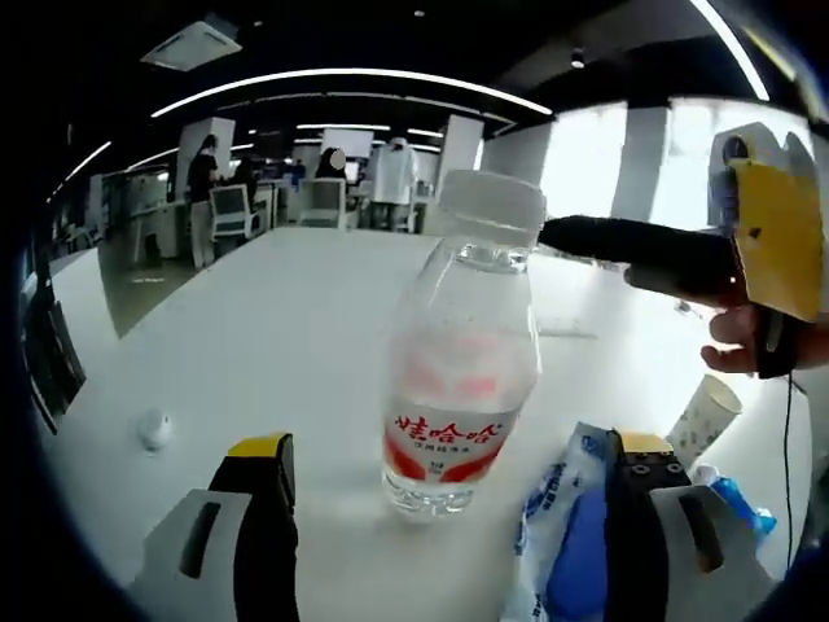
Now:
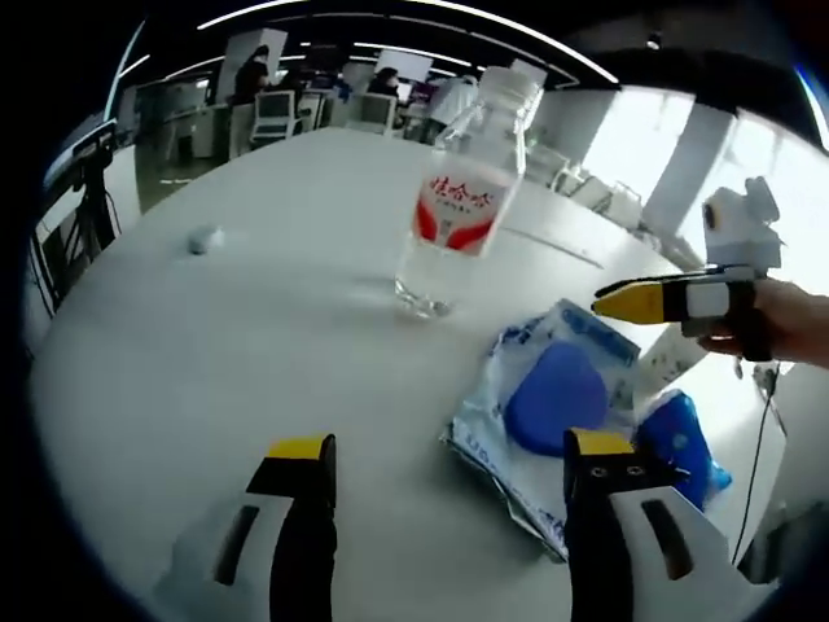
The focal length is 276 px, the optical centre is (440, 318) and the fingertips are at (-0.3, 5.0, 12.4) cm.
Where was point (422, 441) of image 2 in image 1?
out of view
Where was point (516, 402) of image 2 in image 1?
[555, 585]
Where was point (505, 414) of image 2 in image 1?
[546, 602]
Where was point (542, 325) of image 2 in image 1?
[565, 475]
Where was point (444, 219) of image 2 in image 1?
[432, 462]
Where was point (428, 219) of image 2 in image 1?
[408, 463]
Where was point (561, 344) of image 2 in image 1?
[588, 486]
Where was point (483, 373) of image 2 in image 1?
[517, 580]
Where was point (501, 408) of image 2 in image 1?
[542, 598]
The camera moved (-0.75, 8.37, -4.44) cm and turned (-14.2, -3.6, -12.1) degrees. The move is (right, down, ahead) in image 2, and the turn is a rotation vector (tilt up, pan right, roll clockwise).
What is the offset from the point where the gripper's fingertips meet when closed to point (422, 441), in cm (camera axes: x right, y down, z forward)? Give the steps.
Match in image 1: out of view, so can't triangulate
Depth by eye ≈ 13.8 cm
Right of the camera ≈ -1.0 cm
Down from the camera ≈ 6.6 cm
From the fingertips = (right, down, depth) - fingertips = (-1.0, 6.6, 13.8) - (-0.3, 5.0, 12.4) = (-0.7, 1.6, 1.4) cm
Is that point where the fingertips would close? maybe
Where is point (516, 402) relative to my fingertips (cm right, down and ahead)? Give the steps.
Match in image 1: (555, 585)
Lens distortion: too large to triangulate
Depth by eye ≈ 16.3 cm
Right of the camera ≈ 4.7 cm
Down from the camera ≈ 5.2 cm
From the fingertips = (right, down, depth) - fingertips = (4.7, 5.2, 16.3) - (-0.3, 5.0, 12.4) = (5.0, 0.2, 3.9) cm
Is that point where the fingertips would close? no
